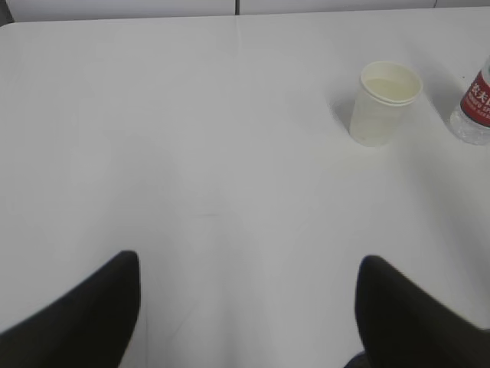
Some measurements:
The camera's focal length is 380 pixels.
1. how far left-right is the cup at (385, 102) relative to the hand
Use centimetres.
15.3 centimeters to the right
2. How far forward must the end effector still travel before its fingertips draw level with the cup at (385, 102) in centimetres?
32.3 centimeters
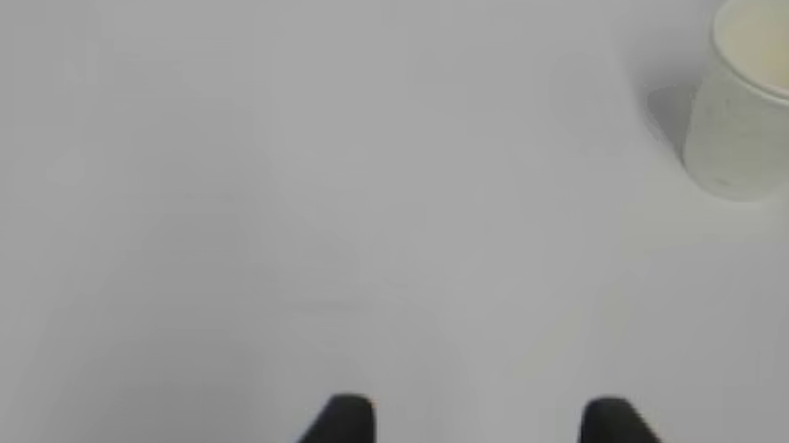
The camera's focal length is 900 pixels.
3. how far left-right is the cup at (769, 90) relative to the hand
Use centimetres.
12.4 centimeters to the right
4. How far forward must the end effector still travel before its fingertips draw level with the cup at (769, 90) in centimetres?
27.6 centimeters
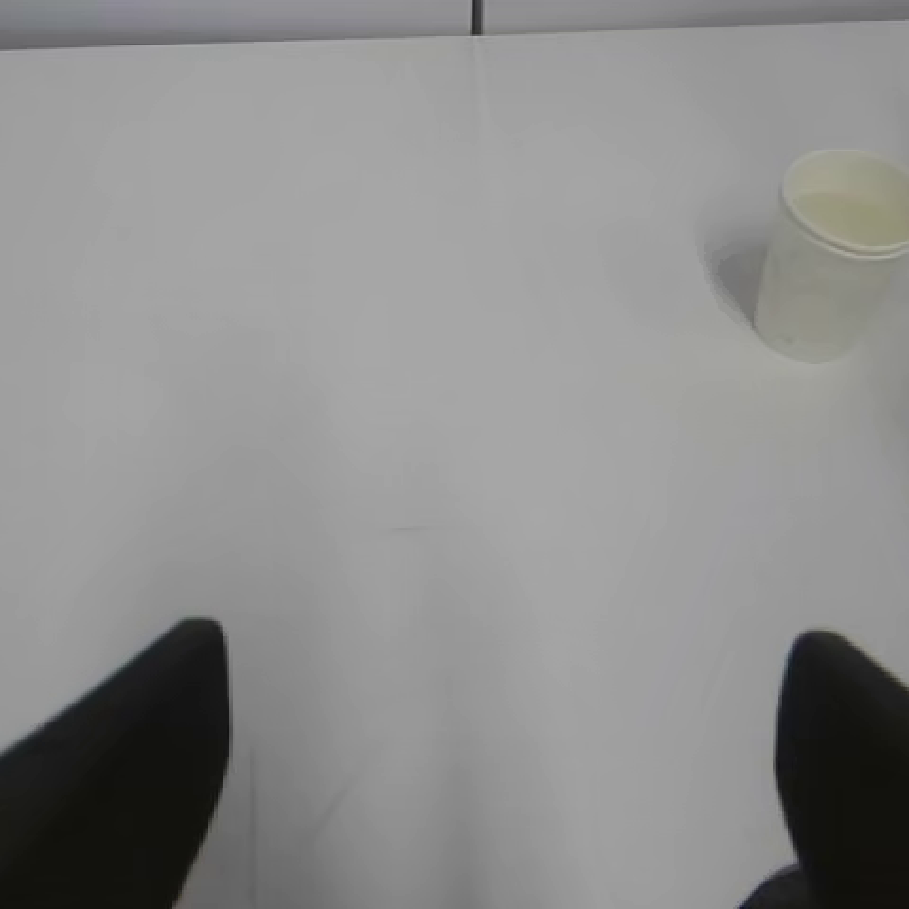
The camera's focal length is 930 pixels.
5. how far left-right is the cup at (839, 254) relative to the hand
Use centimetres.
15.2 centimeters to the right
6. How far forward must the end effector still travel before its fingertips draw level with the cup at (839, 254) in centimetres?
32.5 centimeters
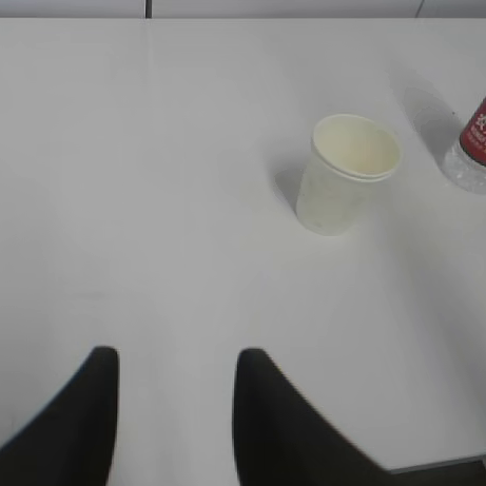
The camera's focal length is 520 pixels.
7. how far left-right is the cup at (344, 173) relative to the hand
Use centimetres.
12.3 centimeters to the right
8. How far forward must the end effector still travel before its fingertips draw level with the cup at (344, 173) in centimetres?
27.4 centimeters
